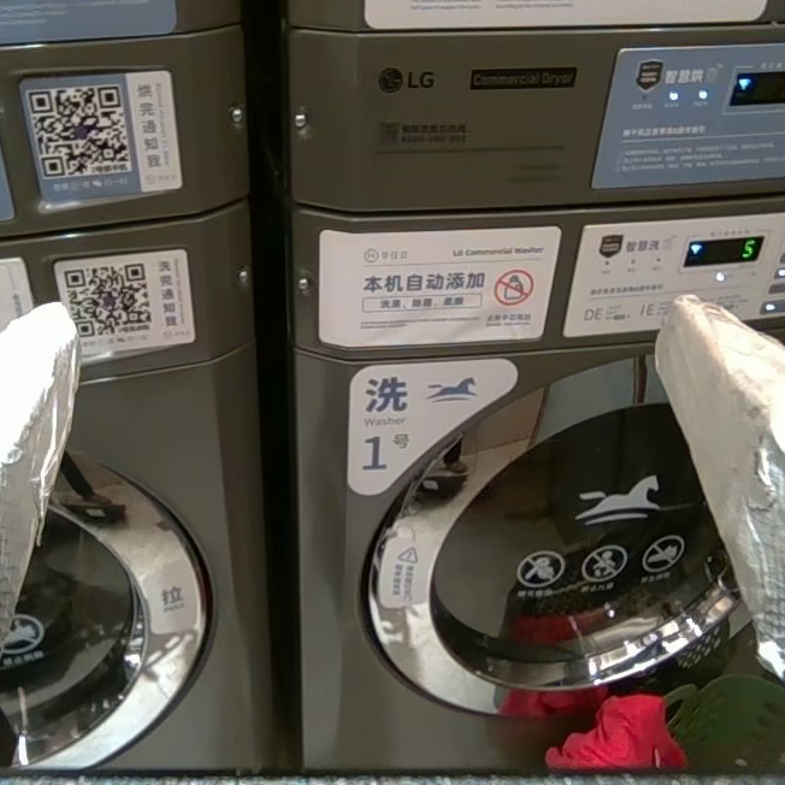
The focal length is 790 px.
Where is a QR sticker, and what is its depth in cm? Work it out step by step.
Pixel: (76, 112)
Endpoints: (34, 136), (126, 126)
Span in pixels = sqrt((126 - 34)^2 + (136 - 126)^2) = 93 px
Real span ≈ 6.3 cm
Depth = focal length * real span / span in pixels = 790 * 6.3 / 93 = 53.5 cm
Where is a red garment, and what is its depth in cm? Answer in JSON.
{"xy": [632, 744], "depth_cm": 91.8}
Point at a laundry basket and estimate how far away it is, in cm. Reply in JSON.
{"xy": [733, 722], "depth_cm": 101.4}
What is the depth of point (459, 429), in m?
0.719
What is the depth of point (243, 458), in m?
0.751
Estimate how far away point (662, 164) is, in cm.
59.5
